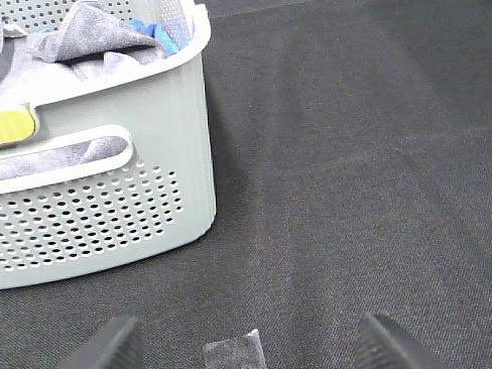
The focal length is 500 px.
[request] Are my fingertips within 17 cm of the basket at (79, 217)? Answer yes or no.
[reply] No
